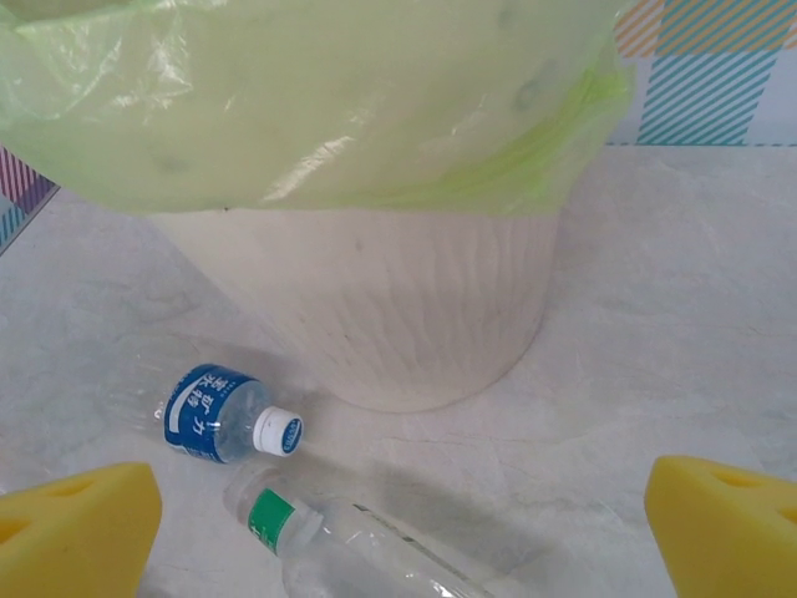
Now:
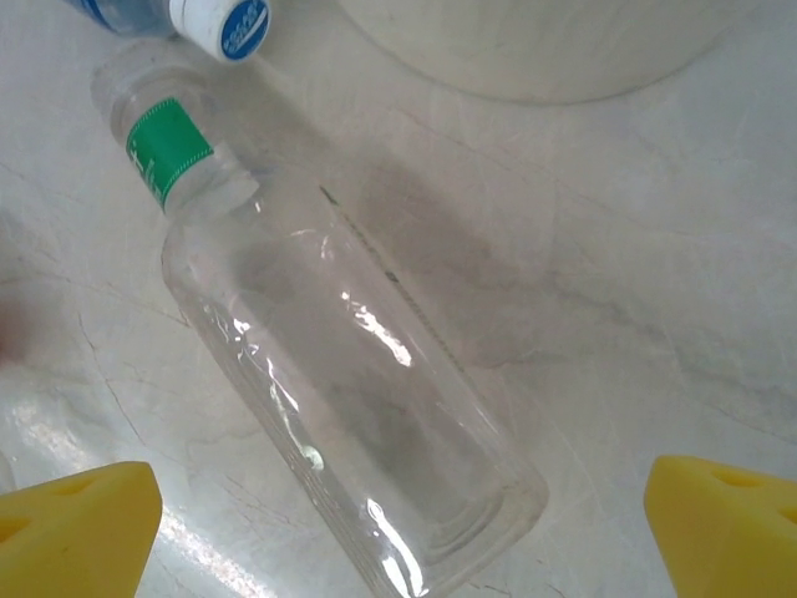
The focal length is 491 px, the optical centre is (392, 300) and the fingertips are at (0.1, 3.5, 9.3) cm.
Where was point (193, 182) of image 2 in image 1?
[288, 530]
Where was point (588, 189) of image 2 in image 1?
[511, 435]
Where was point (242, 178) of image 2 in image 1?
[313, 517]
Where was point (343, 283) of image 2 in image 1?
[387, 557]
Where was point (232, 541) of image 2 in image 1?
out of view
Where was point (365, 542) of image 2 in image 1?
out of view
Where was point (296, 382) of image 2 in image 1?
out of view
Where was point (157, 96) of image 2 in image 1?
[258, 490]
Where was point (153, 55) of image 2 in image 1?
[252, 469]
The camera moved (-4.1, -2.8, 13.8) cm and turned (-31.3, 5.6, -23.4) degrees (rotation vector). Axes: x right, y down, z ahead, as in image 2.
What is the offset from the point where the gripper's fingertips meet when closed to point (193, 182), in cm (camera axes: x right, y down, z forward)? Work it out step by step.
In image 1: (288, 530)
Lens distortion: small, but there's too little parallax to triangulate reliably
Estimated depth ≈ 16.0 cm
Right of the camera = (x - centre x) * depth / focal length = (193 - 392) * 16.0 / 491 = -6.5 cm
Down from the camera = (y - centre y) * depth / focal length = (182 - 300) * 16.0 / 491 = -3.8 cm
From the fingertips = (right, down, depth) - fingertips = (-6.5, -3.8, 16.0) - (0.1, 3.5, 9.3) = (-6.6, -7.3, 6.7) cm
Would closing now pinch that exact spot? no
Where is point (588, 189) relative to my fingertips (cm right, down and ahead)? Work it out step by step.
In image 1: (511, 435)
Lens distortion: small
Without the rotation = (511, 435) rotated by (31.3, -5.6, 23.4) degrees = (453, 193)
Disparity in x = 453 - 588 = -135 px
Pixels from centre = 453 - 392 = 61 px
Depth = (focal length * move right - pixels from centre * move ahead) / disparity = (491 * (-4.1) - 61 * 13.8) / (-135) = (-2013.1 - 841.8) / (-135) = -2854.9 / (-135) = 21.1 cm
Right of the camera = (x - centre x) * depth / focal length = (588 - 392) * 21.1 / 491 = 8.4 cm
Down from the camera = (y - centre y) * depth / focal length = (189 - 300) * 21.1 / 491 = -4.8 cm
From the fingertips = (right, down, depth) - fingertips = (8.4, -4.8, 21.1) - (0.1, 3.5, 9.3) = (8.3, -8.3, 11.8) cm
Would closing now pinch that exact spot? no
